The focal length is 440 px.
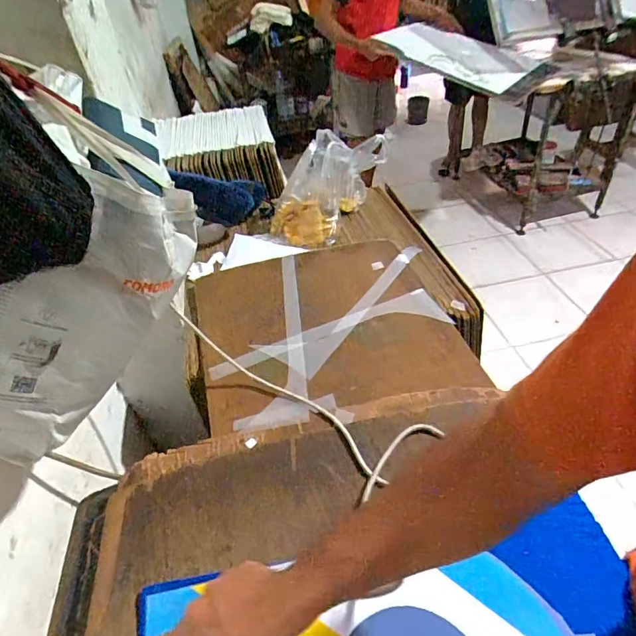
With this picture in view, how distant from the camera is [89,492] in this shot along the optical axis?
67.8cm

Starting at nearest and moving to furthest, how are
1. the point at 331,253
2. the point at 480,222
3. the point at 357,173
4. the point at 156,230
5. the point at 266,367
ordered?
the point at 156,230 → the point at 266,367 → the point at 331,253 → the point at 357,173 → the point at 480,222

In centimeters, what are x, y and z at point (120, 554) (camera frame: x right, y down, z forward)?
(-25.4, 30.4, 56.3)

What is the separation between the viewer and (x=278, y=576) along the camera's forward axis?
36.4cm

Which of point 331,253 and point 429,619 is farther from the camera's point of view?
point 331,253

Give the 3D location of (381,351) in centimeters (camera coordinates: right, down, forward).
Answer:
(11.2, 5.9, 77.6)

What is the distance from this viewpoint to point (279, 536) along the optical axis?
0.556 metres

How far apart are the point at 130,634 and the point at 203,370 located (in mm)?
384

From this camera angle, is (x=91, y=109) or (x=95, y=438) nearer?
(x=91, y=109)

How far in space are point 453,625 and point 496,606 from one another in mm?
52

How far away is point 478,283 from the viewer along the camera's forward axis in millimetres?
2136

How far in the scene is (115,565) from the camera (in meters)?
0.554

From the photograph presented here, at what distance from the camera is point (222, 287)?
2.940 feet

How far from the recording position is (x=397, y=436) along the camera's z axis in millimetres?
629

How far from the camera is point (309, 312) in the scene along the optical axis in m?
0.917

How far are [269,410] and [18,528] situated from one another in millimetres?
347

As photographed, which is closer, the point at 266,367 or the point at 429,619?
the point at 429,619

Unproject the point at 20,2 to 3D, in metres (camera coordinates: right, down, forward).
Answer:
(-0.349, -0.370, 0.515)

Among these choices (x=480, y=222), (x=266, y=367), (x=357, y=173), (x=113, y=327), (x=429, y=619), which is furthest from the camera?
(x=480, y=222)

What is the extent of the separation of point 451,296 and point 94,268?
672 mm

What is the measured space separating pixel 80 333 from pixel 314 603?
300 millimetres

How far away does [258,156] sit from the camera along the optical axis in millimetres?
1628

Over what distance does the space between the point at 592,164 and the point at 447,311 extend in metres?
2.080
